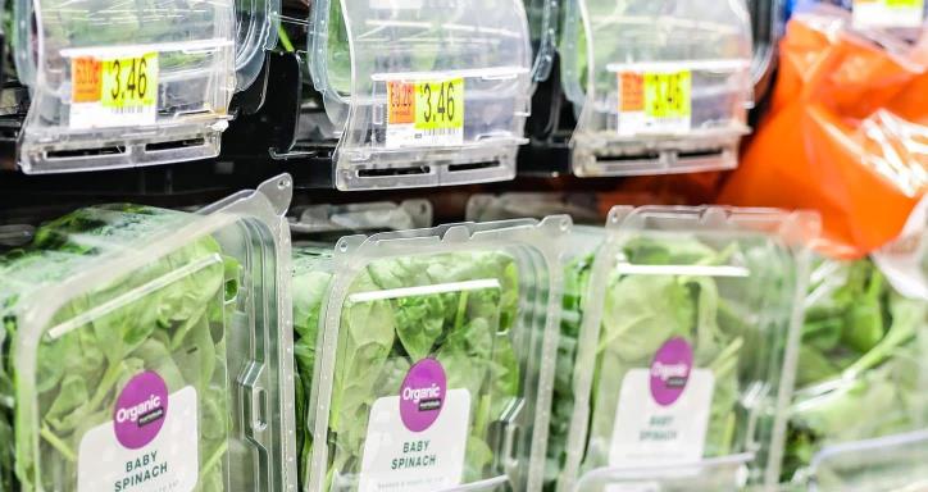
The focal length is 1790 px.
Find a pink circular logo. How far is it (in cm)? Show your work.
Pixel: (140, 410)
Opposite edges: (127, 447), (154, 373)
Apparent size = sqrt((154 - 127)^2 + (447 - 373)^2) = 79 px
Actual size ≈ 5.2 cm
Depth = focal length * actual size / apparent size = 1790 * 5.2 / 79 = 117.8 cm
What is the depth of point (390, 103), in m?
1.274
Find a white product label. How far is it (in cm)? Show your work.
Pixel: (662, 420)
Opposite edges: (609, 460), (714, 378)
Apparent size = sqrt((714 - 609)^2 + (460 - 378)^2) = 133 px
Actual size ≈ 11.2 cm
Depth = focal length * actual size / apparent size = 1790 * 11.2 / 133 = 150.7 cm
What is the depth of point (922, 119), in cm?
161.0
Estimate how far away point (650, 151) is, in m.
1.473
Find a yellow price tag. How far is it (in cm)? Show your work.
Pixel: (130, 82)
Opposite edges: (101, 103), (157, 63)
Apparent size = sqrt((157 - 101)^2 + (103 - 63)^2) = 69 px
Actual size ≈ 4.3 cm
Depth = focal length * actual size / apparent size = 1790 * 4.3 / 69 = 111.6 cm
